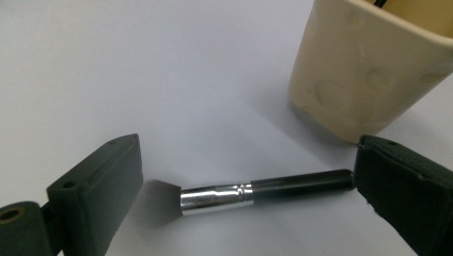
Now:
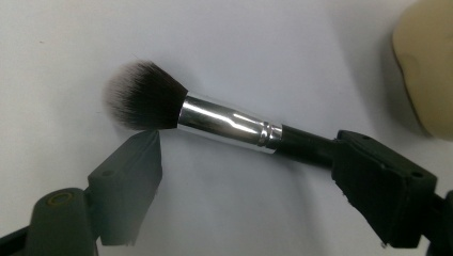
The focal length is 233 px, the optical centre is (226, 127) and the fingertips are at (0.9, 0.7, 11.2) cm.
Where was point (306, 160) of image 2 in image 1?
[280, 198]
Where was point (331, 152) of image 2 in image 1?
[298, 182]
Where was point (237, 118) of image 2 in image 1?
[218, 189]
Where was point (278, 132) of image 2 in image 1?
[249, 187]
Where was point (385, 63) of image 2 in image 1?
[299, 115]
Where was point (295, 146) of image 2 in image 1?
[265, 191]
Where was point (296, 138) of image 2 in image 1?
[263, 185]
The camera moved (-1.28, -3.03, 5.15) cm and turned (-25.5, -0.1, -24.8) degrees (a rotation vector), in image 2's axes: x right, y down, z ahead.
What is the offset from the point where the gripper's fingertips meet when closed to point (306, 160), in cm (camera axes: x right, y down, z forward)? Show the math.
Match in image 1: (280, 198)
Lens distortion: small
Without the rotation = (280, 198) rotated by (25.5, 0.1, 24.8) degrees = (266, 110)
Shift in y = 110 - 160 = -50 px
Pixels from centre = 110 - 127 = -17 px
Depth = (focal length × move down - pixels from centre × move ahead) / shift = (233 × (-3.03) - (-17) × 5.15) / (-50) = (-705.99 - (-87.55)) / (-50) = -618.44 / (-50) = 12.4 cm
Right of the camera = (x - centre x) × depth / focal length = (306 - 226) × 12.4 / 233 = 4.3 cm
Down from the camera = (y - centre y) × depth / focal length = (160 - 127) × 12.4 / 233 = 1.8 cm
Offset = (right, down, depth) - fingertips = (4.3, 1.8, 12.4) - (0.9, 0.7, 11.2) = (3.4, 1.1, 1.2) cm
Between the fingers? maybe
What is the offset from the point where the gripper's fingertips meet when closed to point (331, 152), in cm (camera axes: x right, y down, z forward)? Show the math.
Match in image 1: (298, 182)
Lens distortion: small
Without the rotation = (298, 182) rotated by (25.5, 0.1, 24.8) degrees = (289, 105)
Shift in y = 105 - 152 = -47 px
Pixels from centre = 105 - 127 = -22 px
Depth = (focal length × move down - pixels from centre × move ahead) / shift = (233 × (-3.03) - (-22) × 5.15) / (-47) = (-705.99 - (-113.3)) / (-47) = -592.69 / (-47) = 12.6 cm
Right of the camera = (x - centre x) × depth / focal length = (331 - 226) × 12.6 / 233 = 5.7 cm
Down from the camera = (y - centre y) × depth / focal length = (152 - 127) × 12.6 / 233 = 1.4 cm
Offset = (right, down, depth) - fingertips = (5.7, 1.4, 12.6) - (0.9, 0.7, 11.2) = (4.8, 0.7, 1.4) cm
Between the fingers? maybe
